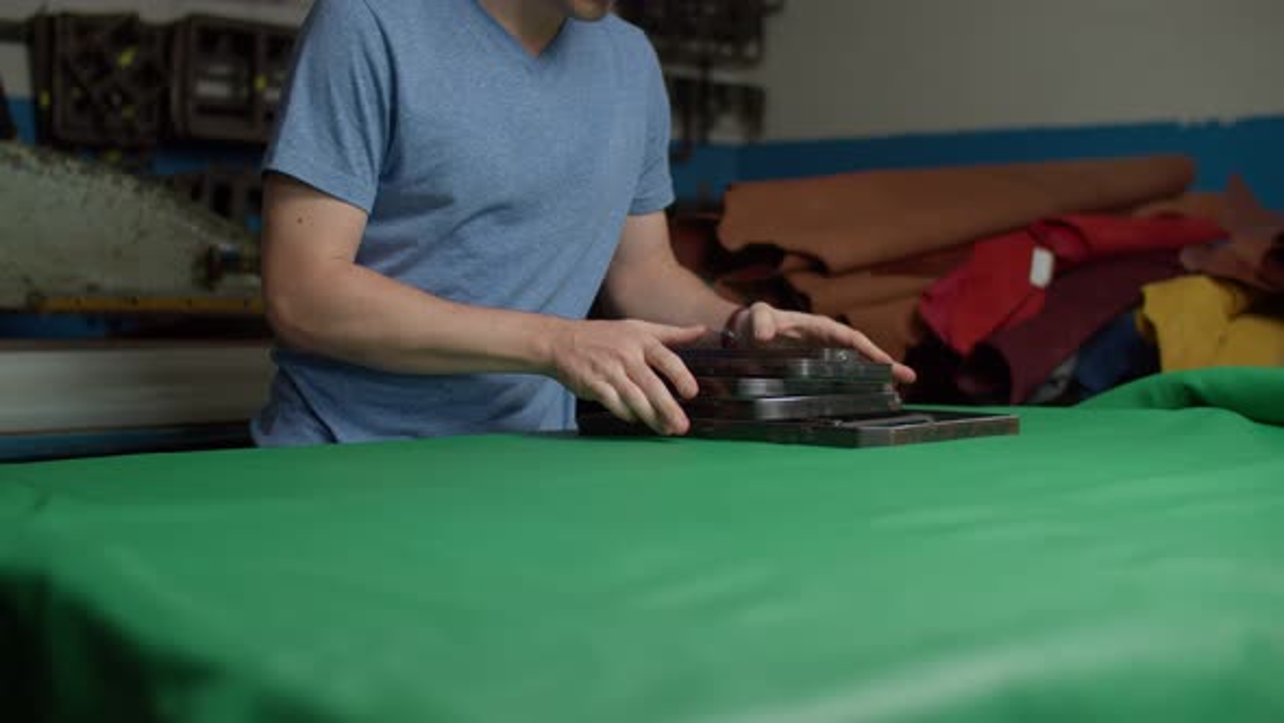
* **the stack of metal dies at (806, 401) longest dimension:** 0.4 m
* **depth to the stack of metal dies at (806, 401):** 1.9 m
